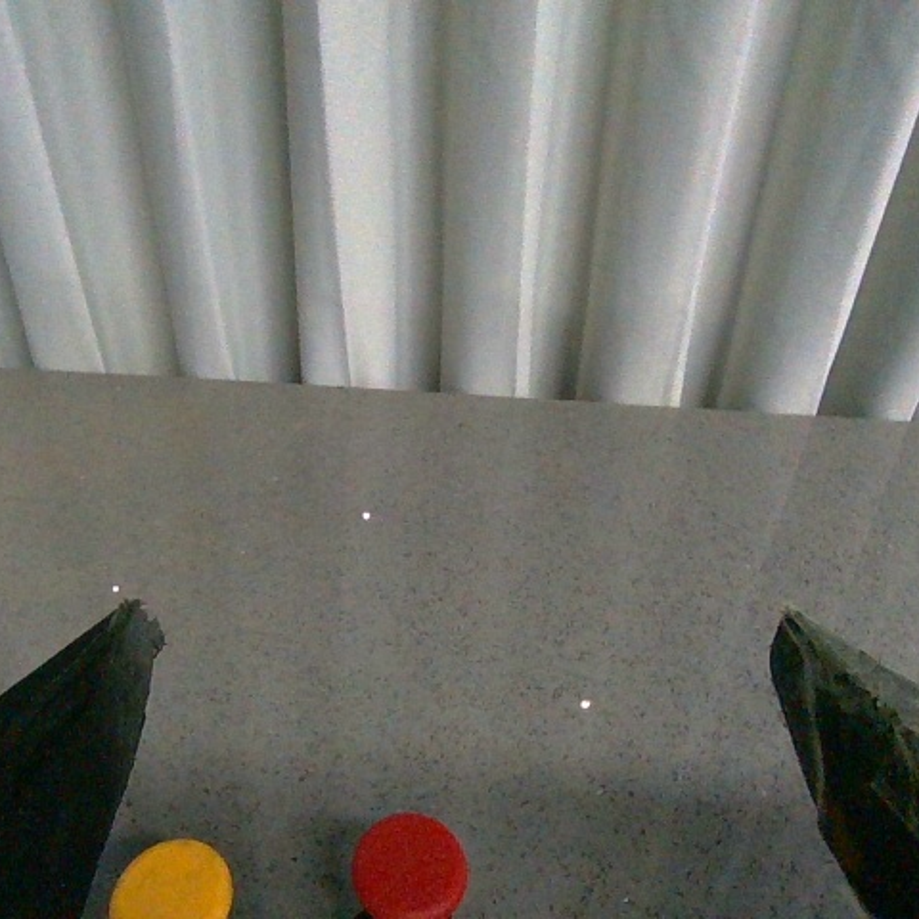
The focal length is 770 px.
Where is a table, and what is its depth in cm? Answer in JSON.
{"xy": [540, 538], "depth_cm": 52.8}
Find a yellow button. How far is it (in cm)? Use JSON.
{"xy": [171, 887], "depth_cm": 24.3}
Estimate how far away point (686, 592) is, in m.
0.477
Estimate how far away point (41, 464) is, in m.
0.617
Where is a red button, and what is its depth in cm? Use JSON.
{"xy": [410, 868], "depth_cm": 24.5}
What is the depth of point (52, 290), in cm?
71.8
